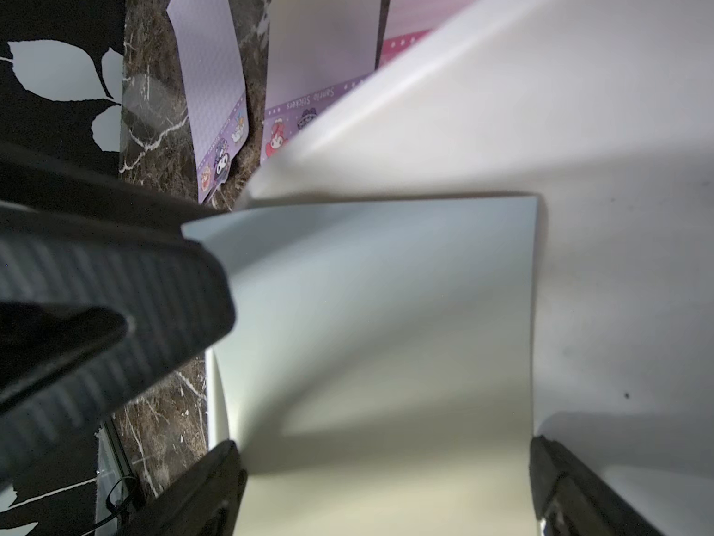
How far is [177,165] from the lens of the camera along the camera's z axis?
0.323 meters

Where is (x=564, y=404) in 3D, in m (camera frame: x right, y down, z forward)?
(0.061, 0.037, 0.085)

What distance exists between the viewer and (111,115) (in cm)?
52.5

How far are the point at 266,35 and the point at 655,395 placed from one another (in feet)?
0.832

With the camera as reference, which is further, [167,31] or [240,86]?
[167,31]

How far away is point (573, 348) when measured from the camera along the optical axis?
84 mm

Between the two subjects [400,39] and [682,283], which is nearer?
[682,283]

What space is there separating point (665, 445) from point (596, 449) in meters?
0.015

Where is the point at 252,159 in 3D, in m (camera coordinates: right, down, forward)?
(-0.070, -0.068, 0.220)

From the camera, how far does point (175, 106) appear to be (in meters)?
0.328

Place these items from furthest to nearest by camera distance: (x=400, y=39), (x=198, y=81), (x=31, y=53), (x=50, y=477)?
(x=50, y=477) → (x=31, y=53) → (x=198, y=81) → (x=400, y=39)

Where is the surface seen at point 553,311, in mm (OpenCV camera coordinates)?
(59, 12, 87)

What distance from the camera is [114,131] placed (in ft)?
1.744

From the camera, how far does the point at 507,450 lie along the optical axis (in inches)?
3.55

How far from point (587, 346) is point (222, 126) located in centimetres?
26.7

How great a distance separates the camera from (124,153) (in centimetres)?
47.6

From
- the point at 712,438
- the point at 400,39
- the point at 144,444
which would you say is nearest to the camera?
the point at 712,438

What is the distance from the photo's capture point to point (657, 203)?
70 mm

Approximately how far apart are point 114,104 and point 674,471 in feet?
2.299

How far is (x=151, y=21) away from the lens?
1.259 ft

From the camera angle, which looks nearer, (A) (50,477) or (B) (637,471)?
(B) (637,471)

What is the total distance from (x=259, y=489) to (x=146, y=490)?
1.386ft
